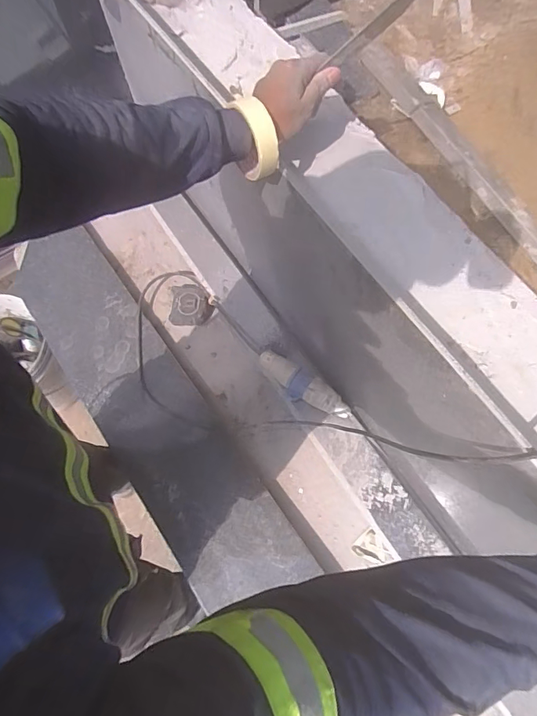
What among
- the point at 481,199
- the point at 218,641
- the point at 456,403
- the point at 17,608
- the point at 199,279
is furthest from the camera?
the point at 199,279

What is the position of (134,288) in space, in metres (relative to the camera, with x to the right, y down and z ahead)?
(-0.313, -0.162, 1.005)

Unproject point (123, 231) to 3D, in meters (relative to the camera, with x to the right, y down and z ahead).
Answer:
(-0.355, -0.310, 1.049)

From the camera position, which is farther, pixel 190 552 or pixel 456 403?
pixel 190 552

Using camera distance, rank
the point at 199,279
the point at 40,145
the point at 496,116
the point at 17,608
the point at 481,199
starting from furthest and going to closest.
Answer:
the point at 199,279, the point at 496,116, the point at 481,199, the point at 40,145, the point at 17,608

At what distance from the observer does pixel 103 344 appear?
0.944m

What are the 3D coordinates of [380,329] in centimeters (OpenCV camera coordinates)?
(14.0, -3.5, 53.9)

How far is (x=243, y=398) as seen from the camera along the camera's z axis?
90.1cm

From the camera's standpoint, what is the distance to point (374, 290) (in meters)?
0.495

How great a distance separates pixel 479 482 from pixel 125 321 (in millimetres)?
748

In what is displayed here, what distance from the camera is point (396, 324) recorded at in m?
0.493

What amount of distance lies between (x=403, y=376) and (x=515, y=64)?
0.622 metres

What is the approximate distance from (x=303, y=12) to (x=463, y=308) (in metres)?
0.630

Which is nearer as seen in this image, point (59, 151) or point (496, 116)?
point (59, 151)

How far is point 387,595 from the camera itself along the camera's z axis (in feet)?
1.010

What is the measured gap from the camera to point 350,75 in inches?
30.10

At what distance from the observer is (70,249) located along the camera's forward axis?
1019 millimetres

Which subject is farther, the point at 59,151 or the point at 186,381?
the point at 186,381

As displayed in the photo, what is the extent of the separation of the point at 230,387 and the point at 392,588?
632 millimetres

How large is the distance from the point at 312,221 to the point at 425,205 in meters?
0.147

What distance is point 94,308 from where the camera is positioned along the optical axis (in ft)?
3.199

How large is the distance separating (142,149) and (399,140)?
0.489m

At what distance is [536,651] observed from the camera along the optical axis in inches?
11.15
